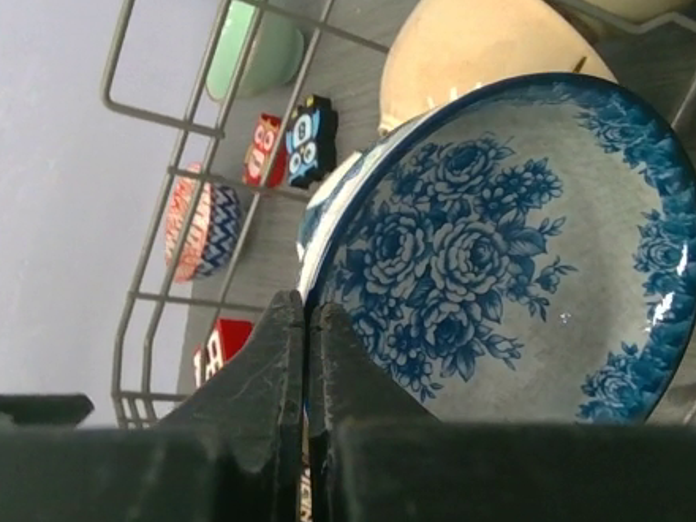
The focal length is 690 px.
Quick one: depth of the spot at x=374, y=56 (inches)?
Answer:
20.6 inches
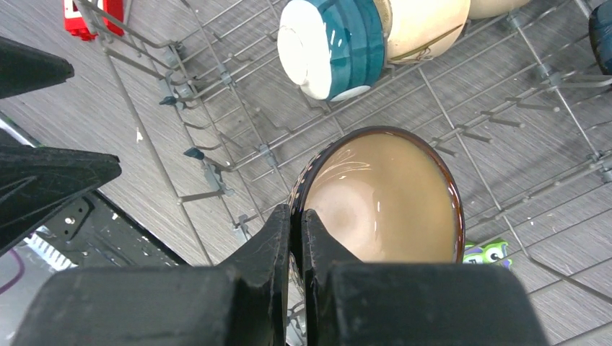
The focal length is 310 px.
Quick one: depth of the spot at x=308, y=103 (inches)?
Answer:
15.7 inches
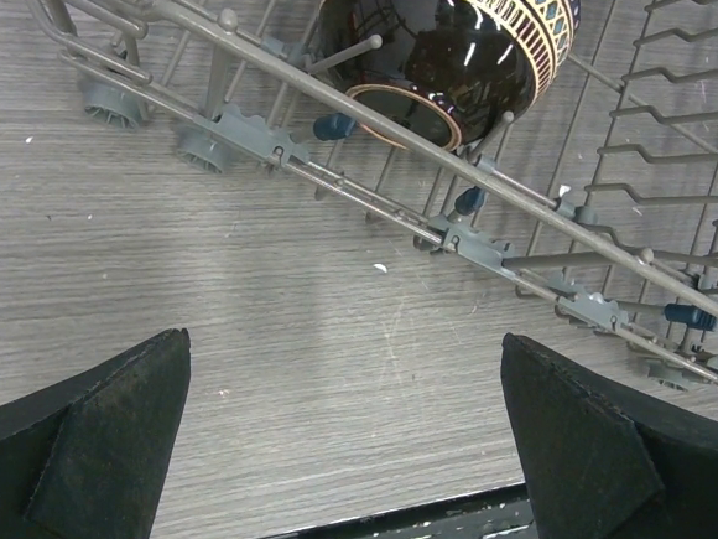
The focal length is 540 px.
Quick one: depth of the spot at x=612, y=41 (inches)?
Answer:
14.9 inches
